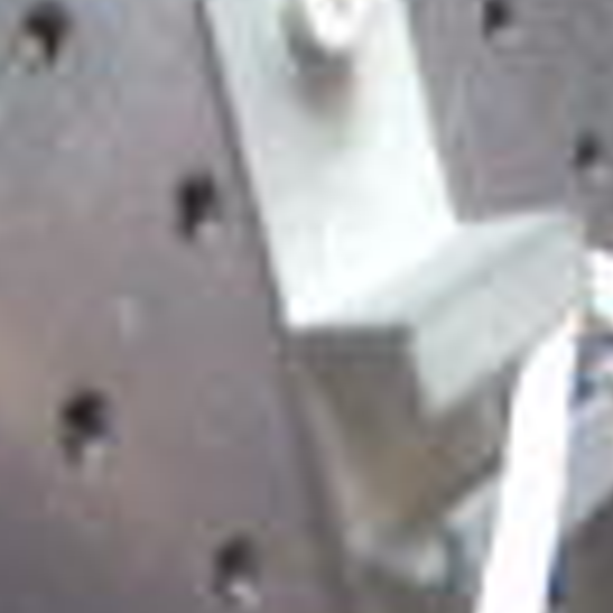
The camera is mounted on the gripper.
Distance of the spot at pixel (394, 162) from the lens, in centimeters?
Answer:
Close to 12.9 cm.
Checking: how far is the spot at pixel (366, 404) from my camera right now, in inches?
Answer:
Around 4.9 in.
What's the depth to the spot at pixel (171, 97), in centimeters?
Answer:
Roughly 11.7 cm.
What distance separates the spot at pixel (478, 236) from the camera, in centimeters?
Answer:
About 12.1 cm from the camera.
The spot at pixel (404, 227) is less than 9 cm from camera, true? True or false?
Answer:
False
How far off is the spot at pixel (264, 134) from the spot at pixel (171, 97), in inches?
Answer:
0.5 in or so.
